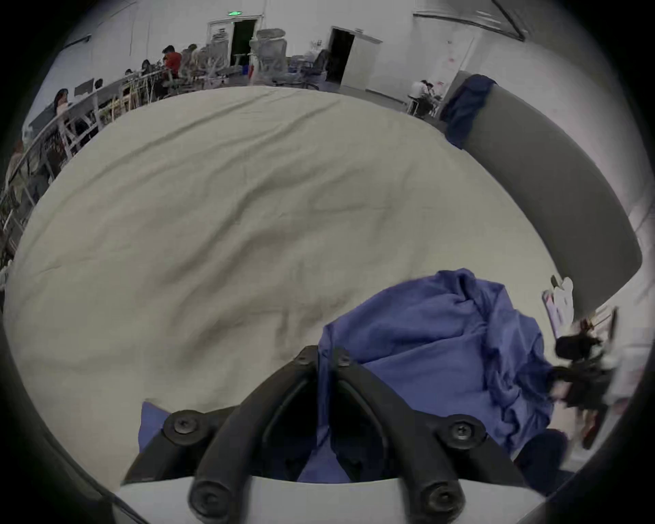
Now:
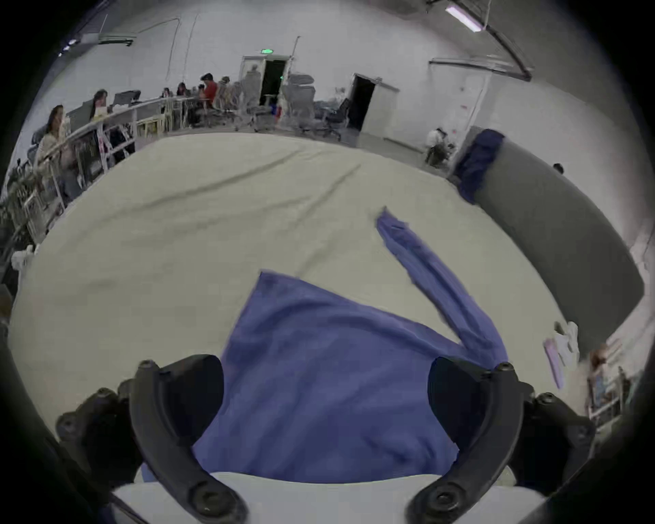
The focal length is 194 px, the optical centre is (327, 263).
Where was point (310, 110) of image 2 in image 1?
[283, 63]
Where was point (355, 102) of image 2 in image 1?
[333, 55]
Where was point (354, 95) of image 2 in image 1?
[332, 47]
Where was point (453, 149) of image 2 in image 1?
[439, 100]
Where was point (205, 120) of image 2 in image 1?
[174, 91]
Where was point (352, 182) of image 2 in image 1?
[323, 117]
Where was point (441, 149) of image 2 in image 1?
[426, 99]
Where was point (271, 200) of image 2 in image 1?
[227, 138]
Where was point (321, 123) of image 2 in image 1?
[296, 76]
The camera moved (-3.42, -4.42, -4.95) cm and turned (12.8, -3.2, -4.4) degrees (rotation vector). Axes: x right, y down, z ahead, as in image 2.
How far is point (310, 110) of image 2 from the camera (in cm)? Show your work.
In image 1: (283, 63)
Lens distortion: too large to triangulate
Estimated depth: about 208.1 cm
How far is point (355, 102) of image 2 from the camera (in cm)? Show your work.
In image 1: (333, 55)
Lens distortion: too large to triangulate
Estimated depth: about 518.7 cm
